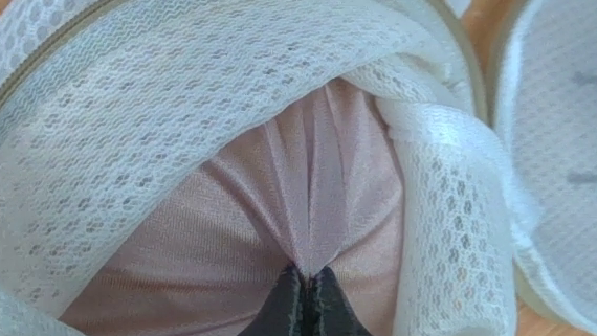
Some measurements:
Operator: Does the camera see the point at <330, 310> at a greater distance than the point at <131, 97>? Return a boolean.
Robot: false
Operator: The point at <545, 233> vs the point at <147, 187>: is the first one farther from the camera? Return a boolean.
Robot: true
Operator: Guess how far the point at <170, 253> is from the lens. I need it in centimetres. Number only.
Robot: 13.4
Operator: Guess how far the point at <282, 335> is from the lens. I need it in centimetres. Number only.
Robot: 10.1
